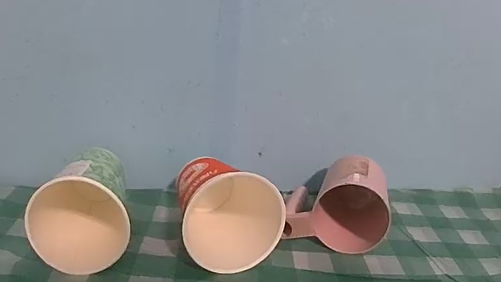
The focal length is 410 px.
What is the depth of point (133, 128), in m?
0.43
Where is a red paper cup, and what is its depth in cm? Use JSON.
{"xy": [233, 209], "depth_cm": 36.6}
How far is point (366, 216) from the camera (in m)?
0.39
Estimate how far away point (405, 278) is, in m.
0.35
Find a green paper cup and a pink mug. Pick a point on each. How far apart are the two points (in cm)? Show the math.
Green paper cup: pixel (76, 221), depth ~ 33.8 cm
Pink mug: pixel (349, 218), depth ~ 39.8 cm
Difference across the image ~ 25.7 cm
Depth difference = 39.8 - 33.8 = 6.0 cm
Straight-line distance = sqrt(difference across the image**2 + depth difference**2) = sqrt(25.7**2 + 6.0**2) = 26.4 cm
